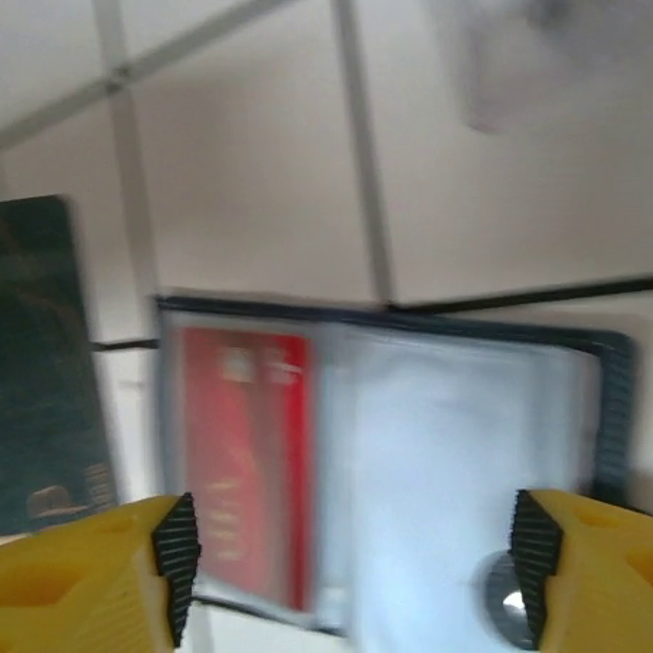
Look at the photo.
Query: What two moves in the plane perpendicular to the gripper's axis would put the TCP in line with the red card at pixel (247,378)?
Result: left 3.2 centimeters, down 2.8 centimeters
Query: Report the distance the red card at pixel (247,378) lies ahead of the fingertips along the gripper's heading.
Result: about 8.6 centimeters
